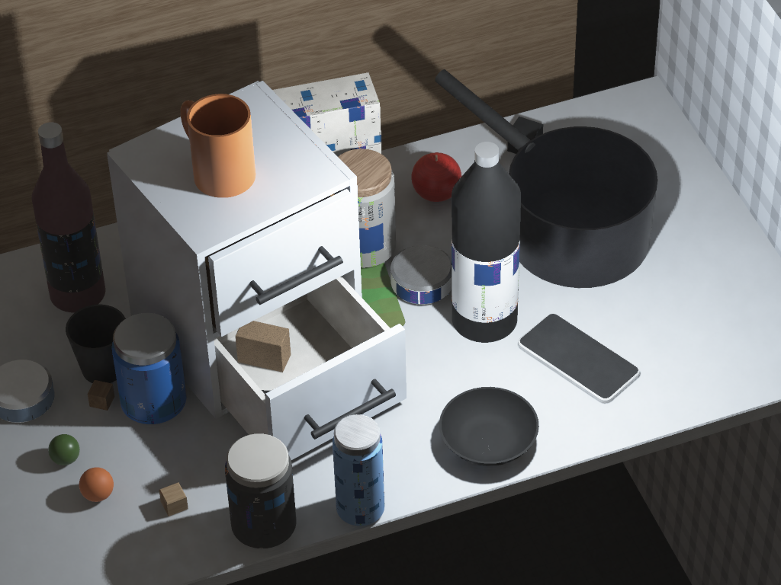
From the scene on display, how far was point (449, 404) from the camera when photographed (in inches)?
119.43

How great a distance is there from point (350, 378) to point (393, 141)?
3.224 feet

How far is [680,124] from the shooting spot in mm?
3428

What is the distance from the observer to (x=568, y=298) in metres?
3.200

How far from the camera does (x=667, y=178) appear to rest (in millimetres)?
3353

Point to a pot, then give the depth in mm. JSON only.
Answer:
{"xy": [576, 197], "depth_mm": 3325}

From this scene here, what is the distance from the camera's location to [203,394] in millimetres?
3064

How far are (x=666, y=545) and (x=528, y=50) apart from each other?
886 mm

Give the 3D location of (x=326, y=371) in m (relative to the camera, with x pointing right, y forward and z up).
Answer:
(-0.079, 2.927, -0.097)

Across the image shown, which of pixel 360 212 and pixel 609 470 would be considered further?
pixel 609 470

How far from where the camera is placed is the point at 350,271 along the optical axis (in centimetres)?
305.4

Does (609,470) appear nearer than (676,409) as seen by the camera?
No

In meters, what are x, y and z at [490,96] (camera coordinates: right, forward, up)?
(0.163, 3.888, 0.321)

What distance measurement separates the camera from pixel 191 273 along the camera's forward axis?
9.481 feet

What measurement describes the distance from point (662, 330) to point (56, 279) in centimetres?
80.9

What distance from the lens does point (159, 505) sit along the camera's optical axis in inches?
117.11

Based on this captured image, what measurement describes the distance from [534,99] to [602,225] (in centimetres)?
68.4
